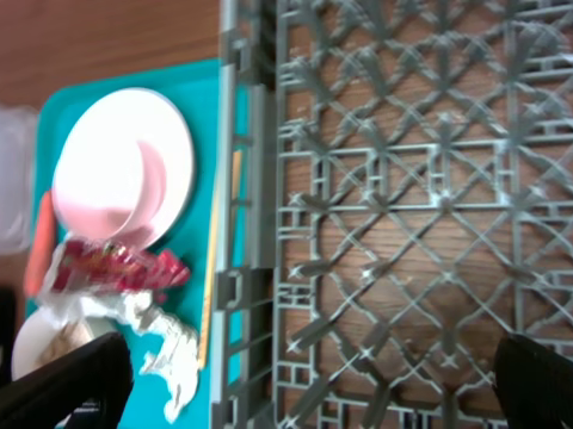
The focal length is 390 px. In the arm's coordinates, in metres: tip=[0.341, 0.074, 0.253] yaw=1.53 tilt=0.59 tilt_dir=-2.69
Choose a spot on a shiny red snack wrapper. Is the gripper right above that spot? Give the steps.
Shiny red snack wrapper: pixel (103, 267)
Spot straight below the gripper: (401, 276)
Gap right in the image ≈ -0.295 m
Gap up in the image ≈ 0.001 m
Image right, in the arm's axes = (cos(yaw), sin(yaw)) = (cos(1.53), sin(1.53)) = (0.041, 0.999)
Image up, in the arm's axes = (-sin(yaw), cos(yaw)) = (-0.999, 0.041)
Move = gap right × image right + gap up × image up = -0.295 × (0.041, 0.999) + 0.001 × (-0.999, 0.041) = (-0.013, -0.295) m
New position = tip + move = (0.341, 0.074) + (-0.013, -0.295) = (0.328, -0.221) m
Distance to move = √((-0.013)² + (-0.295)²) = 0.295 m
Lined up (within 0.02 m)? 0.295 ≥ 0.02, so no
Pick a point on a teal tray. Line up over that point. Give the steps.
Teal tray: pixel (185, 82)
Spot straight below the gripper: (401, 276)
Gap right in the image ≈ -0.235 m
Gap up in the image ≈ 0.207 m
Image right, in the arm's axes = (cos(yaw), sin(yaw)) = (cos(1.53), sin(1.53)) = (0.041, 0.999)
Image up, in the arm's axes = (-sin(yaw), cos(yaw)) = (-0.999, 0.041)
Move = gap right × image right + gap up × image up = -0.235 × (0.041, 0.999) + 0.207 × (-0.999, 0.041) = (-0.216, -0.226) m
New position = tip + move = (0.341, 0.074) + (-0.216, -0.226) = (0.125, -0.152) m
Distance to move = √((-0.216)² + (-0.226)²) = 0.313 m
Already lined up (within 0.02 m)? 0.313 ≥ 0.02, so no
